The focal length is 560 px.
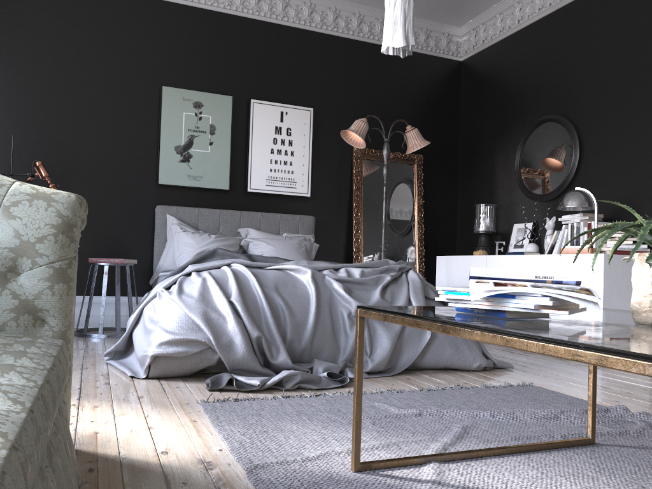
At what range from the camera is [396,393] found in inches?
123

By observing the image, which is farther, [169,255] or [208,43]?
[208,43]

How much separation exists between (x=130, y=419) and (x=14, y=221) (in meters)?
1.01

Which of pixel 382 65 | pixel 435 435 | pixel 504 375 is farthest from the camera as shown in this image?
pixel 382 65

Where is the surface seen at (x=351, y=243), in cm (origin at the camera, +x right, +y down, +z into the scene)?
(31, -15, 691)

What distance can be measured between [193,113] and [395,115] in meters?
2.54

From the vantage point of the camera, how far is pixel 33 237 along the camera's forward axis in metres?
1.93

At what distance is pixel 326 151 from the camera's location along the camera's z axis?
680cm

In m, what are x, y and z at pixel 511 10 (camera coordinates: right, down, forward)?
(2.17, -2.87, 6.60)

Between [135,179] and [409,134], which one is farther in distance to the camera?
[409,134]

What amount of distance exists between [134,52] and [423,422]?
16.8 ft

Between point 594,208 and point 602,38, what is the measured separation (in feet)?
5.80

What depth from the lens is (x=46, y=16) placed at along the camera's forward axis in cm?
566

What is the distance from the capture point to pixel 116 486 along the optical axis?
173cm

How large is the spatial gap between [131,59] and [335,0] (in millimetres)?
2499

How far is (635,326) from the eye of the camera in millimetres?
1435

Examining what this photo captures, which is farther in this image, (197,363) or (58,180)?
(58,180)

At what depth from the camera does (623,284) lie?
4.62 m

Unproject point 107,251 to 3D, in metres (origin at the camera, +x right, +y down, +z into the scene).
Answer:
(-2.27, -0.04, 5.85)

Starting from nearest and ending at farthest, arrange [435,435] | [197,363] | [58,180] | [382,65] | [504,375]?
[435,435], [197,363], [504,375], [58,180], [382,65]

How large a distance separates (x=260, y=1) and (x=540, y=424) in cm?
562

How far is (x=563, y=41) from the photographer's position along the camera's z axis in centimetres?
590

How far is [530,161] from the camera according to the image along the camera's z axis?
6.23m
